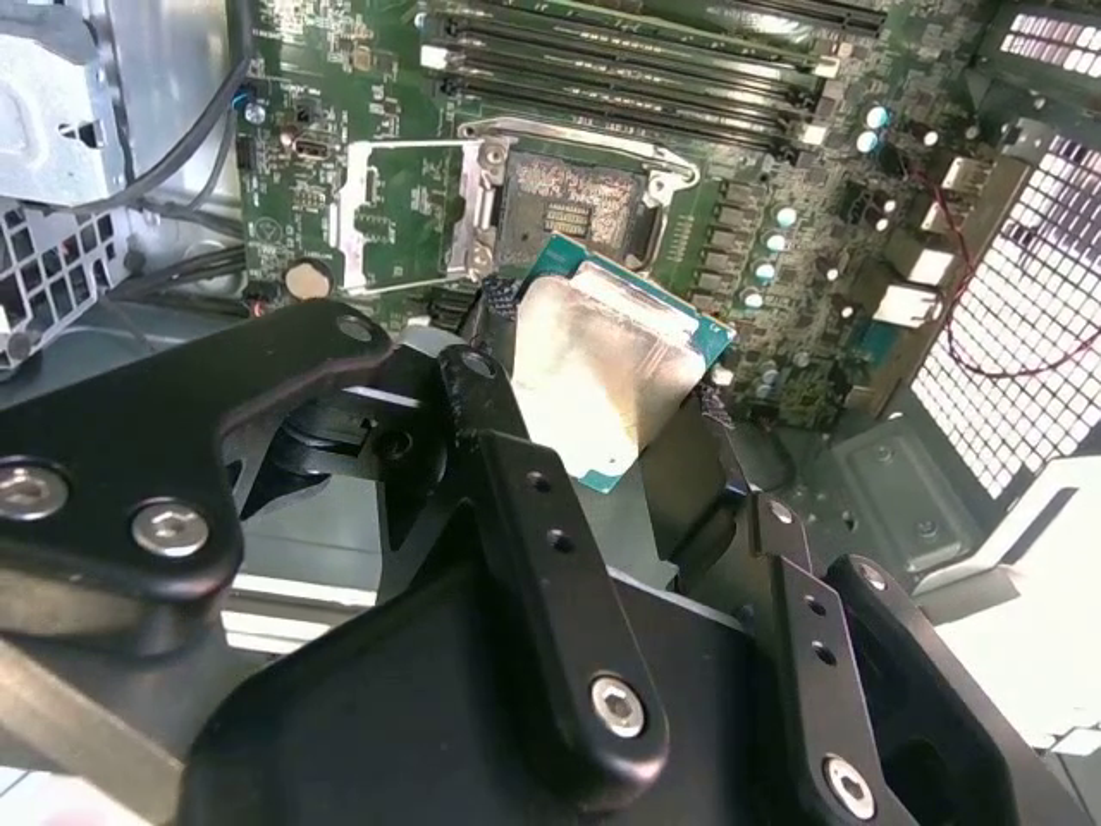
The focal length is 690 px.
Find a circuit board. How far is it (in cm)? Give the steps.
Pixel: (422, 138)
Edge pixels: (245, 214), (907, 214)
Span in the image = 907 - 245 = 662 px
Actual span ~ 29.1 cm
Distance from the camera = focal length * actual span / span in the image = 690 * 29.1 / 662 = 30.3 cm
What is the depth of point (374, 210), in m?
0.301
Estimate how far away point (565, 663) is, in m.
0.063
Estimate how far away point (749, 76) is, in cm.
26.3
